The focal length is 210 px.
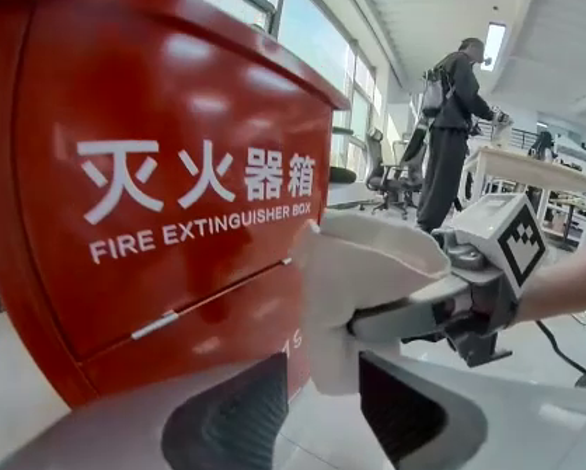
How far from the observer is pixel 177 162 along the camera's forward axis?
13.1 centimetres

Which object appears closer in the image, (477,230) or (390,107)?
(477,230)

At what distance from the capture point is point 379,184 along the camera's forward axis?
97.83 inches

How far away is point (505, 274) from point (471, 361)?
0.10 m

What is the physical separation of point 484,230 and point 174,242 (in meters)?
0.23

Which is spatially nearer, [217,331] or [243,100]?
[243,100]

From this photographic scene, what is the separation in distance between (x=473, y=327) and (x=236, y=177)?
0.800 feet

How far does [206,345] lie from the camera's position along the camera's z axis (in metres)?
0.18

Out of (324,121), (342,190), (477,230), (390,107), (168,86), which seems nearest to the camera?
(168,86)

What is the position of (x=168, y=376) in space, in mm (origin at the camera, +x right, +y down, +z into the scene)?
(-108, 116, 147)

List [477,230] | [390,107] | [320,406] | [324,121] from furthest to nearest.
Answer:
[390,107]
[320,406]
[324,121]
[477,230]

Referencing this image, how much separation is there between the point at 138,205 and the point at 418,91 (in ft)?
18.22

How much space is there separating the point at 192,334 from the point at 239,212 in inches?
4.40

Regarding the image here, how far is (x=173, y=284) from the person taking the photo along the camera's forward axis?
0.15m

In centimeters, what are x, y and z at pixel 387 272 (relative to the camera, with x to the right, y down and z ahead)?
(6.6, 2.6, 13.7)

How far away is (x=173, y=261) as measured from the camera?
0.471ft

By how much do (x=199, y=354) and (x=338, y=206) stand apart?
101.23 inches

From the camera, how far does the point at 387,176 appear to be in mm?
2441

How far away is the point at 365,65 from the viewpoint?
302.9 cm

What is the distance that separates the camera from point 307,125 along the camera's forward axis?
225mm

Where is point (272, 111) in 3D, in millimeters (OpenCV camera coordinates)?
(-21, -113, 183)

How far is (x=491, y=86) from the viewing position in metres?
2.53
